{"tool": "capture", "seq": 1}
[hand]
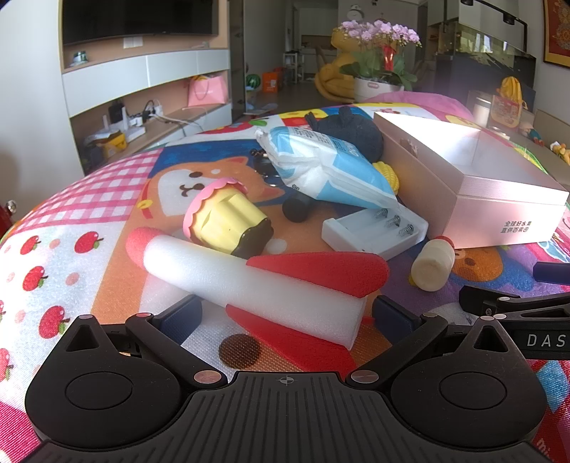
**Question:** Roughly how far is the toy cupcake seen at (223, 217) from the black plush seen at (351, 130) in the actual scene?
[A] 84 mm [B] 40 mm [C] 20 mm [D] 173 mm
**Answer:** D

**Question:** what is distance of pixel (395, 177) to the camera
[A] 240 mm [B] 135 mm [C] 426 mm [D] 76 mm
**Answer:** A

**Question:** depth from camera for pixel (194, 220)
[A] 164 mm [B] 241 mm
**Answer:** A

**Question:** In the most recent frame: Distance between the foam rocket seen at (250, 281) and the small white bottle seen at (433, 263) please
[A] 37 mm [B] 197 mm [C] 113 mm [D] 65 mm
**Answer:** C

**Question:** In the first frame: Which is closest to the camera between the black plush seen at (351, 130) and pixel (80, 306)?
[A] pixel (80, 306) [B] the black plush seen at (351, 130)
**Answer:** A

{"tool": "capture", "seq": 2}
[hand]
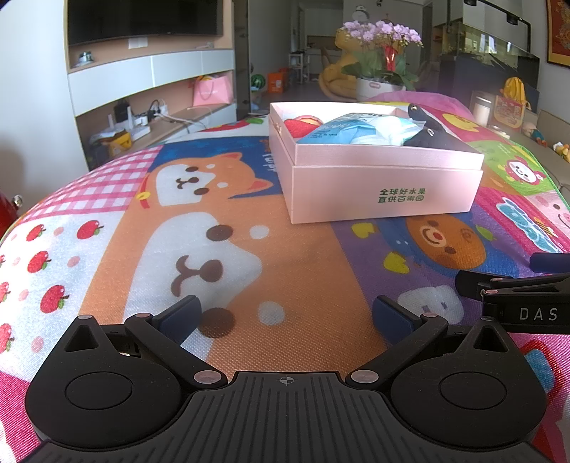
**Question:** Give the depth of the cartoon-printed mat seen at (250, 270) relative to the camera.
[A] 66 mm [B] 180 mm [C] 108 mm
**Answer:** B

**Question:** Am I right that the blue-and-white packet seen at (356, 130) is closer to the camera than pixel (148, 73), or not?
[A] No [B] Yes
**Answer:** B

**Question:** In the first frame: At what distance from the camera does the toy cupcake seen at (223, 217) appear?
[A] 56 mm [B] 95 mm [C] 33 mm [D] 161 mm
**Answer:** D

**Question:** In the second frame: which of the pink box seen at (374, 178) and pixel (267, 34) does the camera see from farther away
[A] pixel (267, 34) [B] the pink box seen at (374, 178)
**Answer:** A

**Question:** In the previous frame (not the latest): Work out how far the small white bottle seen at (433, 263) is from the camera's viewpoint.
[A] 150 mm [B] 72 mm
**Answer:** A

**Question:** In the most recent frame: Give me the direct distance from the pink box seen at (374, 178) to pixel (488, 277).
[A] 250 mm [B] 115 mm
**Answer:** B

